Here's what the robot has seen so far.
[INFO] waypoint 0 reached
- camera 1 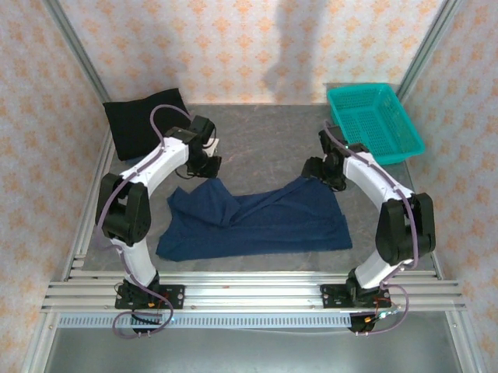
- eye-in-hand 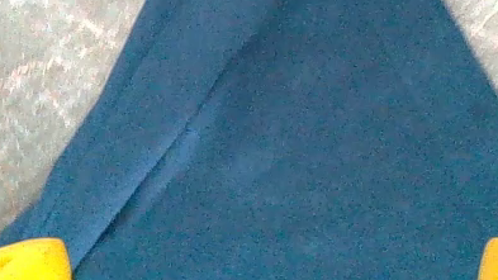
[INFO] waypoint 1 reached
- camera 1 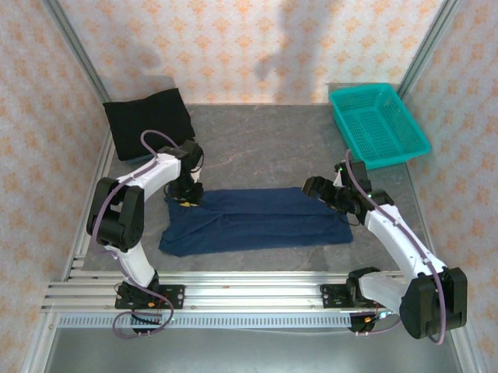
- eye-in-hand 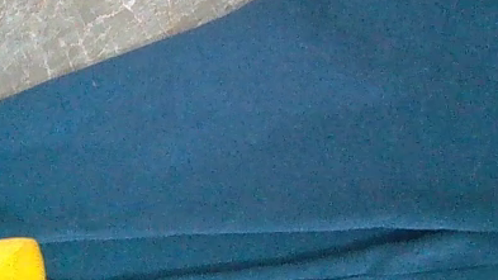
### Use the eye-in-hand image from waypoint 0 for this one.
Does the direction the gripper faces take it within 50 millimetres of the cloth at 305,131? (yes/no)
Yes.

